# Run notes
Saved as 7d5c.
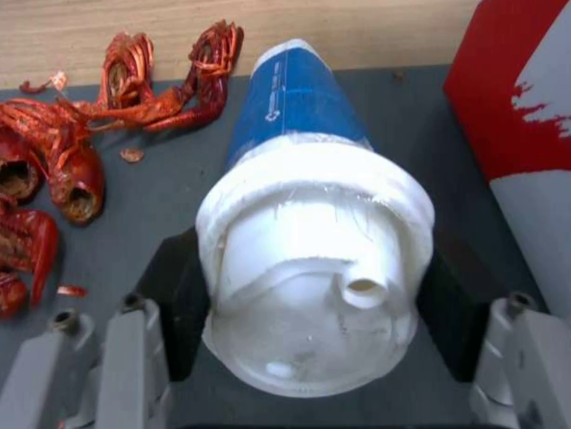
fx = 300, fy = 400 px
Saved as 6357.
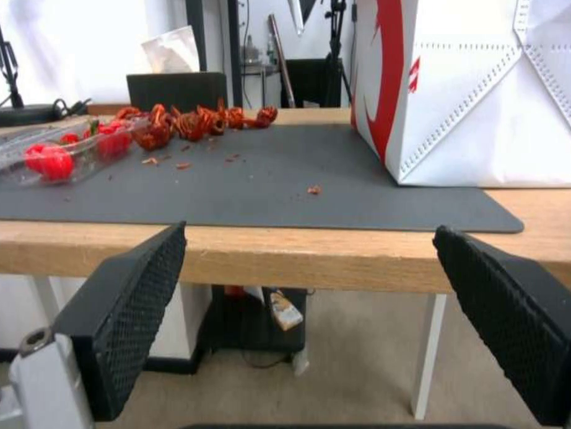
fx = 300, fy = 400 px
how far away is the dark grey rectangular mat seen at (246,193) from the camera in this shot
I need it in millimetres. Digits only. 299
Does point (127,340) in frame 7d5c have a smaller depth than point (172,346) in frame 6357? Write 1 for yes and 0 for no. 1
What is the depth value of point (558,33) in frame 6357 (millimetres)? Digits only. 254
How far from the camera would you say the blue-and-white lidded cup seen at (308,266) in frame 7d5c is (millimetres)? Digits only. 86
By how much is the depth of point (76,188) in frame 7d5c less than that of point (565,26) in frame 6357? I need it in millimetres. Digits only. 89
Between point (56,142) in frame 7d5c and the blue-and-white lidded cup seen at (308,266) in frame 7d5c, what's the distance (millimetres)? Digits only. 165
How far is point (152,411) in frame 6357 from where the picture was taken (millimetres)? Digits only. 1045
